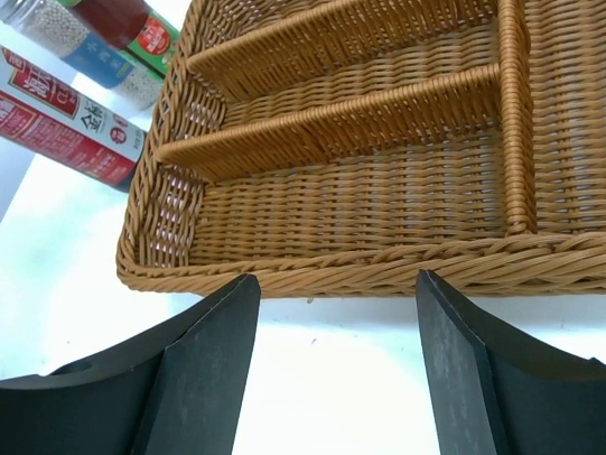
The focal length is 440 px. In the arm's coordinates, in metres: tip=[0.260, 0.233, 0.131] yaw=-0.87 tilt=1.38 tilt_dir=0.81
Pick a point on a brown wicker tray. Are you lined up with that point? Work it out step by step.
Brown wicker tray: pixel (351, 226)
Spot straight below the gripper: (444, 341)
Gap right in the image ≈ -0.051 m
Gap up in the image ≈ 0.077 m
Image right, in the arm's axes = (cos(yaw), sin(yaw)) = (cos(-0.87), sin(-0.87)) = (0.645, -0.764)
Image up, in the arm's axes = (-sin(yaw), cos(yaw)) = (0.764, 0.645)
Move = gap right × image right + gap up × image up = -0.051 × (0.645, -0.764) + 0.077 × (0.764, 0.645) = (0.026, 0.089) m
Goal = tip + move = (0.260, 0.233) + (0.026, 0.089) = (0.286, 0.322) m
Distance to move = √(0.026² + 0.089²) = 0.093 m
Lined up (within 0.02 m)? 0.093 ≥ 0.02, so no
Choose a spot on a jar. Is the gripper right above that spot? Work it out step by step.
Jar: pixel (25, 5)
Spot straight below the gripper: (444, 341)
Gap right in the image ≈ -0.292 m
Gap up in the image ≈ 0.293 m
Image right, in the arm's axes = (cos(yaw), sin(yaw)) = (cos(-0.87), sin(-0.87)) = (0.645, -0.764)
Image up, in the arm's axes = (-sin(yaw), cos(yaw)) = (0.764, 0.645)
Move = gap right × image right + gap up × image up = -0.292 × (0.645, -0.764) + 0.293 × (0.764, 0.645) = (0.036, 0.412) m
Goal = tip + move = (0.260, 0.233) + (0.036, 0.412) = (0.296, 0.645) m
Distance to move = √(0.036² + 0.412²) = 0.414 m
Lined up (within 0.02 m)? 0.414 ≥ 0.02, so no
